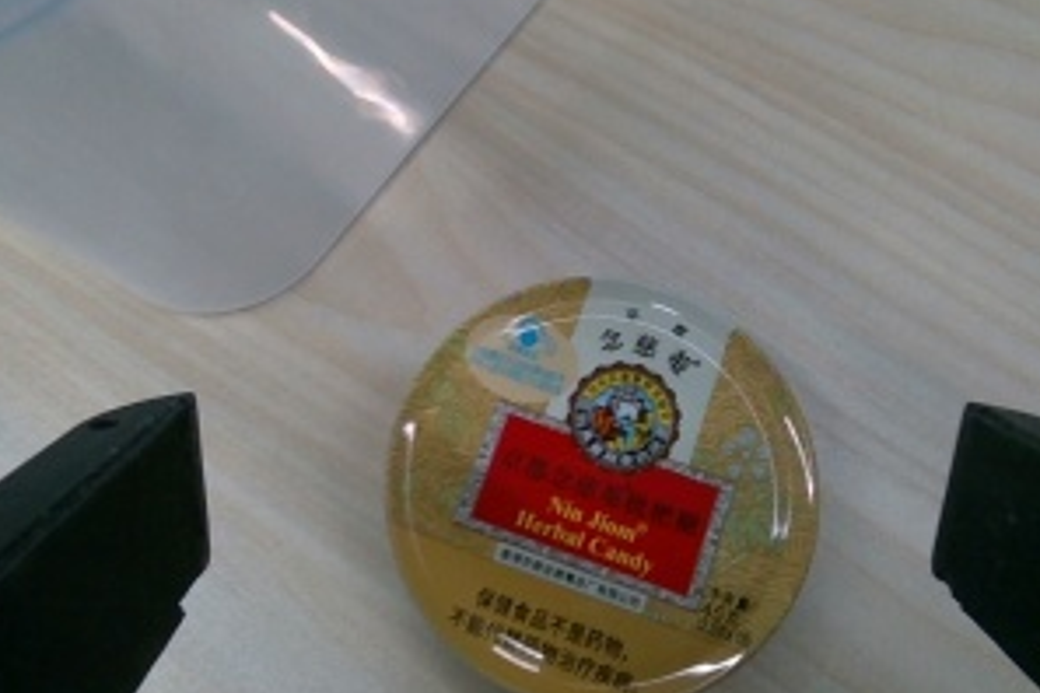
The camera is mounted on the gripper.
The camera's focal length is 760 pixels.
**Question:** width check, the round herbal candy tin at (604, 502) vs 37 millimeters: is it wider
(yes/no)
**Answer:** Yes.

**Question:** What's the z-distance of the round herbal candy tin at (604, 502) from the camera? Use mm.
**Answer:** I'd estimate 122 millimeters.

